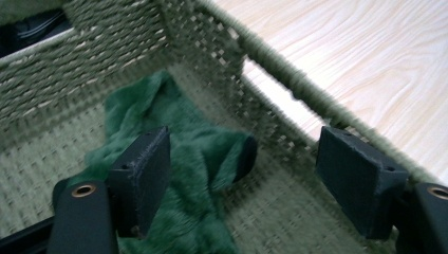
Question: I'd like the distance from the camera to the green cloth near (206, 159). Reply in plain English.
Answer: That's 0.173 meters.

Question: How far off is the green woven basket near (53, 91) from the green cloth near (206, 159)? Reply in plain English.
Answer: Roughly 0.211 meters in a straight line.

